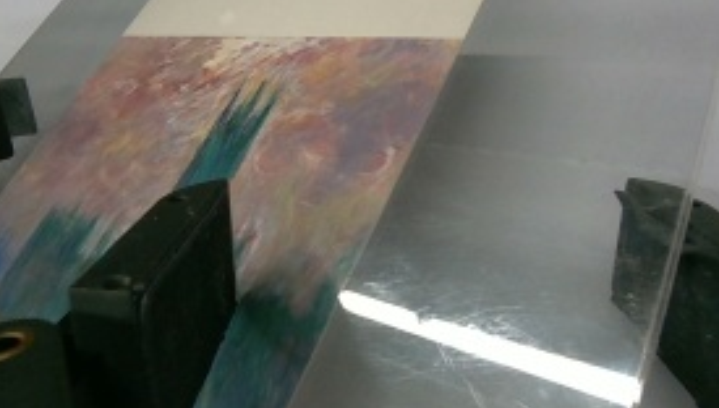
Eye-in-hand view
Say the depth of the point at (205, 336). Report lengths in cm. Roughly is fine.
Estimated at 8 cm.
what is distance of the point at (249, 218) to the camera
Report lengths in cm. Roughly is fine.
Maybe 11 cm.
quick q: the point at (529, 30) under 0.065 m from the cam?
no
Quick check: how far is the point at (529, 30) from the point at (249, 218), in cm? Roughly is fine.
About 7 cm apart.
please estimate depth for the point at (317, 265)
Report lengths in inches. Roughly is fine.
It's about 3 in away.
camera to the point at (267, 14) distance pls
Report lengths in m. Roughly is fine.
Somewhere near 0.16 m.
